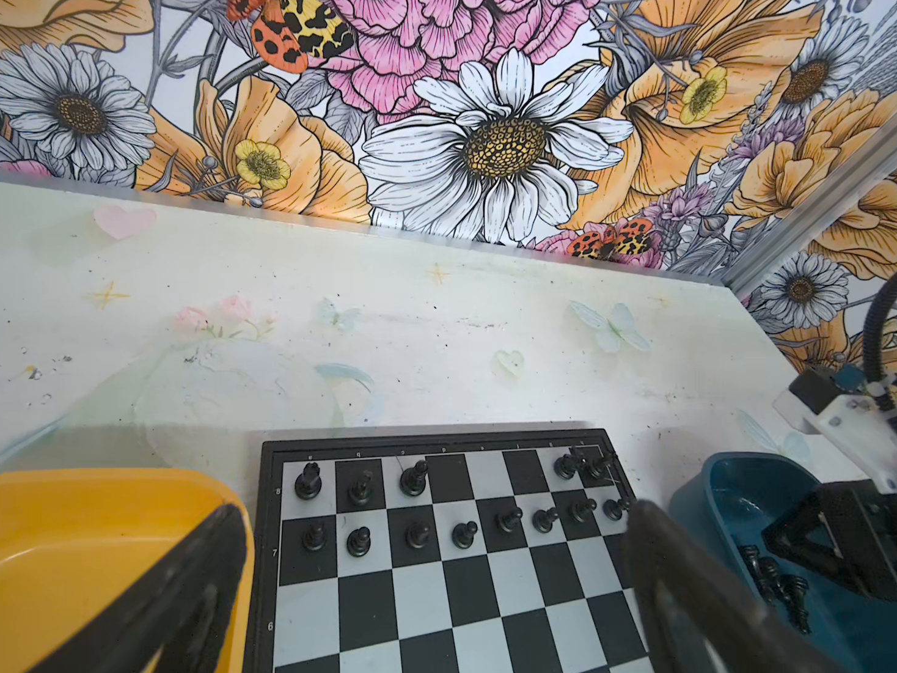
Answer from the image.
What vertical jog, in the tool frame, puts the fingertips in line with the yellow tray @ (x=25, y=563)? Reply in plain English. The gripper should go 14 centimeters down.
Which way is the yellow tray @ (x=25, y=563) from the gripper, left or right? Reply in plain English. Left, no doubt.
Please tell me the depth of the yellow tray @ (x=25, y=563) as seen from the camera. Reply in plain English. 23 centimeters, roughly.
